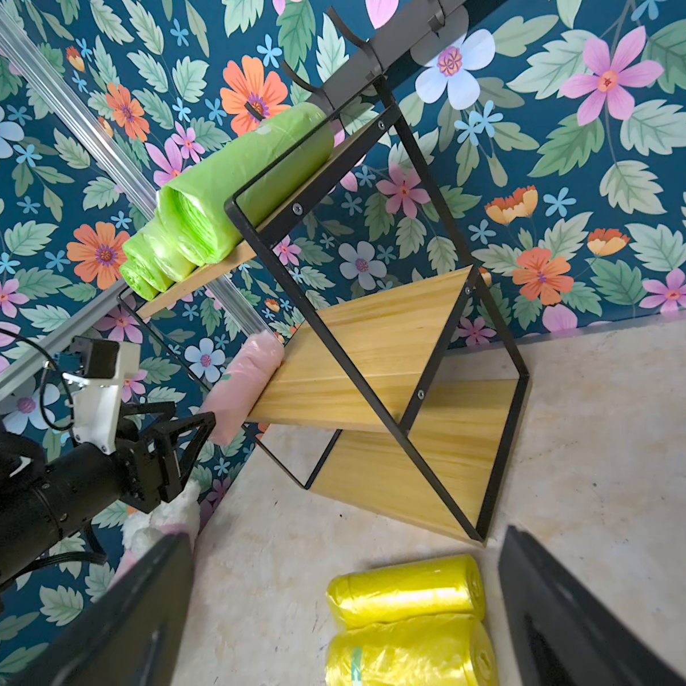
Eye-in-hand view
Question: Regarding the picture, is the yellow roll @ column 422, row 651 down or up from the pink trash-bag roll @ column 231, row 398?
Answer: down

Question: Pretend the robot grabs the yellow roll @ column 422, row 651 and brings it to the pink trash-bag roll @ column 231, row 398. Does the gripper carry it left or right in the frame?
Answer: left

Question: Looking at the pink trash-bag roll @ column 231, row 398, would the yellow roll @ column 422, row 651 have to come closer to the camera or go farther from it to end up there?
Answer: farther

